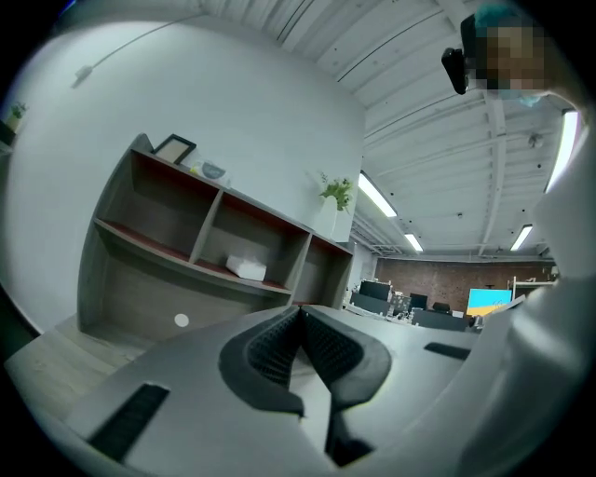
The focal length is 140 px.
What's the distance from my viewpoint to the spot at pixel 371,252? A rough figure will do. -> Approx. 483 cm
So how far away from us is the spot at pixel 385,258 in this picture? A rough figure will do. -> Approx. 503 cm
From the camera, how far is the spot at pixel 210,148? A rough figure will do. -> Approx. 42 cm
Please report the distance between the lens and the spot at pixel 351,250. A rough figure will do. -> Approx. 60 cm
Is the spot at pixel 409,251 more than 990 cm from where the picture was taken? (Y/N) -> N
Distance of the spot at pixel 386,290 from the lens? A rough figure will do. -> Approx. 217 cm
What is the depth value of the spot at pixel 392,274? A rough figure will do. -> Approx. 461 cm
